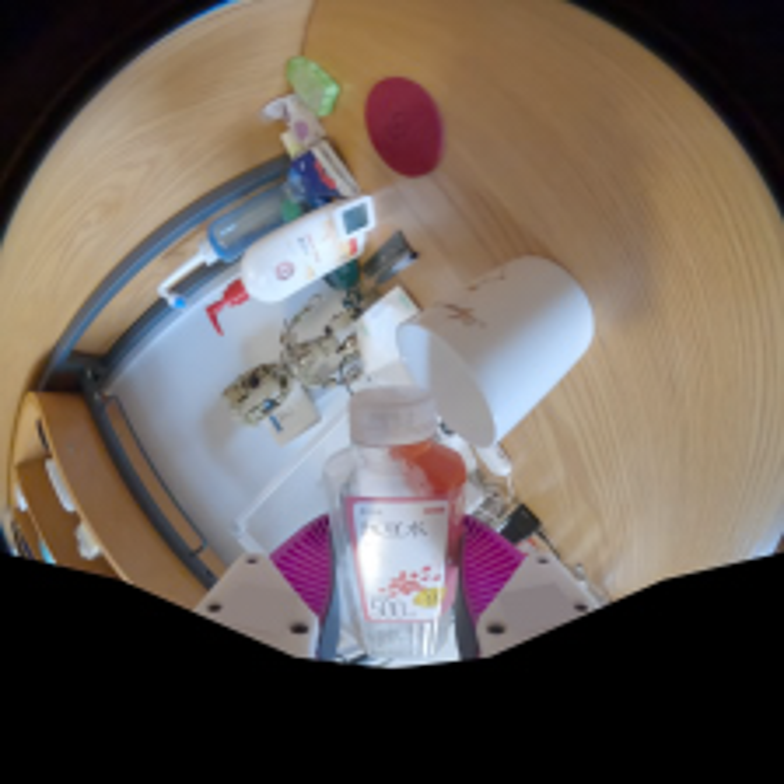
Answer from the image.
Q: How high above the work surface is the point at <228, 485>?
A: 14.8 inches
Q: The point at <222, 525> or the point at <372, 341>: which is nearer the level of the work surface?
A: the point at <372, 341>
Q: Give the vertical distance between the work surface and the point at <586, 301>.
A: 0.0 inches
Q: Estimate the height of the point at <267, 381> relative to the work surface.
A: 7.1 inches
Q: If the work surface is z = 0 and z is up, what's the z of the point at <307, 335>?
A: 4.2 inches
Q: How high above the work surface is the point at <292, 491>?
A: 11.0 inches
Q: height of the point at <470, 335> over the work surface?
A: 3.1 inches
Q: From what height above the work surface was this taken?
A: 5.6 inches
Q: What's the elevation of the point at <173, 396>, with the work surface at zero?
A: 14.6 inches
